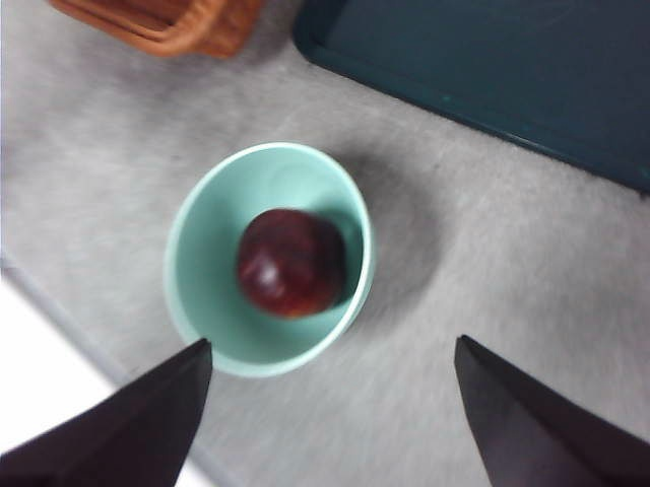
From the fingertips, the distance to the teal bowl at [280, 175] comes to 16.3 cm.
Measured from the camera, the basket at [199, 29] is 28.2 cm away.
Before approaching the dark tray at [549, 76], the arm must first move 11.7 cm to the right and 6.6 cm up.
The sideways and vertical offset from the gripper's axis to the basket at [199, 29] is 8.2 cm to the left and 9.2 cm up.
